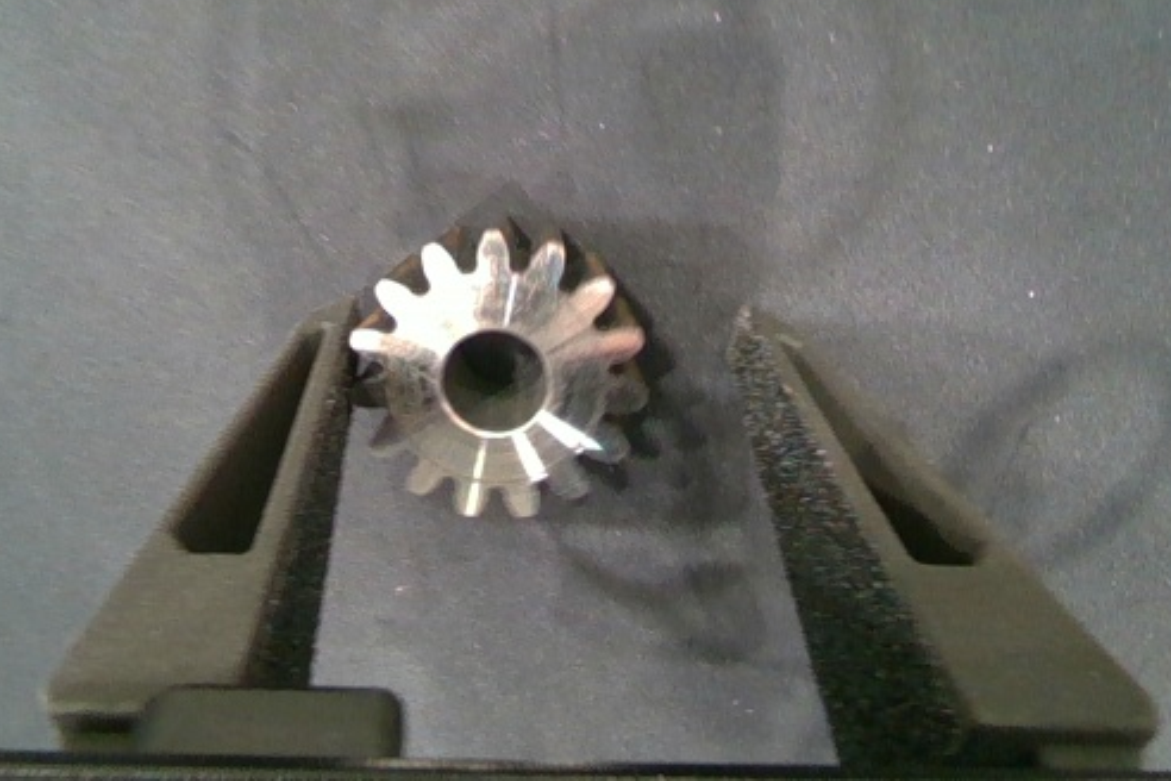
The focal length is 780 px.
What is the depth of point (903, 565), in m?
0.076
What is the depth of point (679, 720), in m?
0.152
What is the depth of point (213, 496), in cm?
8.4
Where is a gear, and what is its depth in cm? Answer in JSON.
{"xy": [486, 332], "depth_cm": 11.4}
